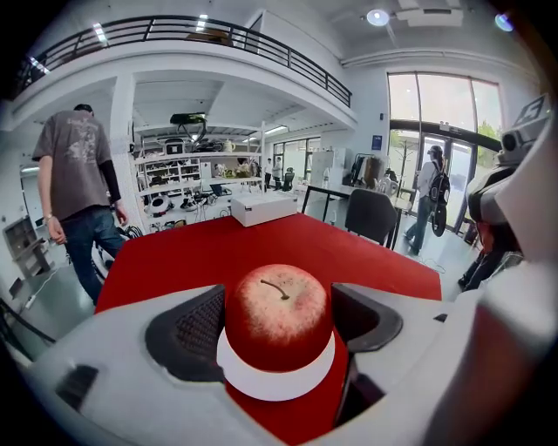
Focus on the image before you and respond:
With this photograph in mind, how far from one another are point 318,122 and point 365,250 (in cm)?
509.5

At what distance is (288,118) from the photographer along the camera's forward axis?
368.8cm

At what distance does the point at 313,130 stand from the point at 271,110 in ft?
6.702

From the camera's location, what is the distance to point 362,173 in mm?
3296

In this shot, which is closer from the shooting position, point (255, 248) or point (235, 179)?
point (255, 248)

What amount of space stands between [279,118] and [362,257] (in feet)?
14.172

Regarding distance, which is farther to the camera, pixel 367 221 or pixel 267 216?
pixel 367 221

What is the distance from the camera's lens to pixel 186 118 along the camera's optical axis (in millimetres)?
1231

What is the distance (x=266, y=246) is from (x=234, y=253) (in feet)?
0.273

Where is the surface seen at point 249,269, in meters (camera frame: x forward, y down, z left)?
(0.269, 0.105, 0.061)

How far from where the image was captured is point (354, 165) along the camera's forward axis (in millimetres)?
3600

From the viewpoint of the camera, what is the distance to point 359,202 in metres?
0.978

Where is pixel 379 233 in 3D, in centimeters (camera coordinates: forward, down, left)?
(91.8, 10.0, -82.6)

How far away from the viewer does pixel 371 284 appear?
0.225 m

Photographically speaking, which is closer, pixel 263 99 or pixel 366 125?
pixel 263 99

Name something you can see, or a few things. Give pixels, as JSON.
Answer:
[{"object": "apple", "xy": [277, 314]}, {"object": "person", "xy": [78, 175]}, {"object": "plate", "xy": [275, 385]}]

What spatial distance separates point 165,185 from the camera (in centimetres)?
161.1

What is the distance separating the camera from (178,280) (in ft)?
0.713
